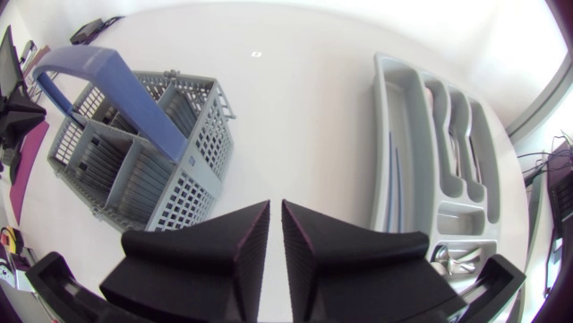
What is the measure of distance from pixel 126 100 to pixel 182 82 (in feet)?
0.336

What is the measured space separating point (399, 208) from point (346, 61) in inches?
11.32

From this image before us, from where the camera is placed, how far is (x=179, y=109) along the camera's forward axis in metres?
0.184

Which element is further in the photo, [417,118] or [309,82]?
[309,82]

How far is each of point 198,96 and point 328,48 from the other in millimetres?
315

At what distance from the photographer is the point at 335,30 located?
0.418 metres

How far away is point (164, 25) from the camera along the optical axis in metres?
0.452

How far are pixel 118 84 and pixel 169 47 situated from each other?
43.2 centimetres

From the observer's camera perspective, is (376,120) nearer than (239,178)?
No

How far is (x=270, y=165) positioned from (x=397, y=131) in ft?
0.686

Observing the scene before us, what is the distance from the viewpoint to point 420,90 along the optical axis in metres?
0.262

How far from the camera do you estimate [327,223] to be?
6.4 cm

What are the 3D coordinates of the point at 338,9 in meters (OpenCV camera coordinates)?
(0.172, -0.403, 0.459)

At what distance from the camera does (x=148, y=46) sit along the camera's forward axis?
404 millimetres

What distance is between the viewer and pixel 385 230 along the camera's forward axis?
0.718 feet

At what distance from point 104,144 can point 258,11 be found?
49.5 cm

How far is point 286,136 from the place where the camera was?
0.917 feet

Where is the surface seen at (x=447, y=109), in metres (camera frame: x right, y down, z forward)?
(0.294, -0.073, 0.259)

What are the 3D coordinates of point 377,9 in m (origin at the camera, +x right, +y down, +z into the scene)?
(0.276, -0.395, 0.417)

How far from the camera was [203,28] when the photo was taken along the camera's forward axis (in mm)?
423

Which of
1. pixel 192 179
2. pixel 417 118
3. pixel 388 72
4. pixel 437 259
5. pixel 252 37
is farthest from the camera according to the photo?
pixel 252 37

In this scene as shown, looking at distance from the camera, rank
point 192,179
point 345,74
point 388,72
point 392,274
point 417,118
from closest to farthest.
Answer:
point 392,274
point 192,179
point 417,118
point 388,72
point 345,74

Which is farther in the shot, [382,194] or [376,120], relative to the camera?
[376,120]
